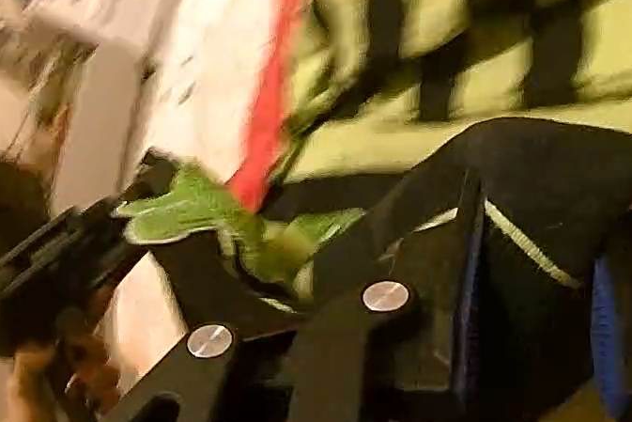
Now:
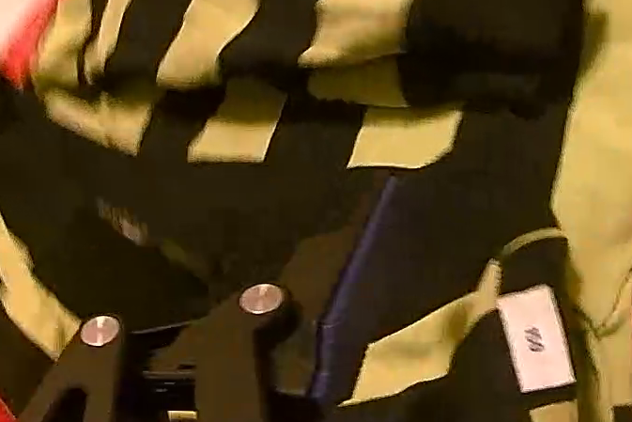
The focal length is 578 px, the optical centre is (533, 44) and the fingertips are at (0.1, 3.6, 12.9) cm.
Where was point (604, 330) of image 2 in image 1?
out of view
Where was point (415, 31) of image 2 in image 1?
out of view
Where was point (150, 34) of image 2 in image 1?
[386, 30]
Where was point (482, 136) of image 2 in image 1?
out of view
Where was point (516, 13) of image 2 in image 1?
out of view
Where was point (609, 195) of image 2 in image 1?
out of view
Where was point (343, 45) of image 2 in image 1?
out of view
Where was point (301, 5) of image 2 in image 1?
out of view
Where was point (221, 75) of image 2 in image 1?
[468, 20]
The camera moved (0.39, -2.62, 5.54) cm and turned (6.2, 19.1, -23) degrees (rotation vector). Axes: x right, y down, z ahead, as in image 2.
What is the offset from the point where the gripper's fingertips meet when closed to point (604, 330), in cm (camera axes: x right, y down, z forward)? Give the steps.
In image 1: out of view, so can't triangulate
Depth: about 14.2 cm
Right of the camera: about 1.9 cm
Down from the camera: about 7.7 cm
Offset = (right, down, depth) - fingertips = (1.9, 7.7, 14.2) - (0.1, 3.6, 12.9) = (1.8, 4.1, 1.3) cm
Between the fingers? no
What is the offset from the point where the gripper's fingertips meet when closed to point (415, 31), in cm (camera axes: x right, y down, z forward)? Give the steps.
In image 1: out of view, so can't triangulate
Depth: about 20.0 cm
Right of the camera = (x - centre x) * depth / focal length = (415 - 533) * 20.0 / 578 = -4.1 cm
Down from the camera = (y - centre y) * depth / focal length = (31 - 44) * 20.0 / 578 = -0.4 cm
Offset = (right, down, depth) - fingertips = (-4.1, -0.4, 20.0) - (0.1, 3.6, 12.9) = (-4.2, -4.0, 7.1) cm
Between the fingers? no
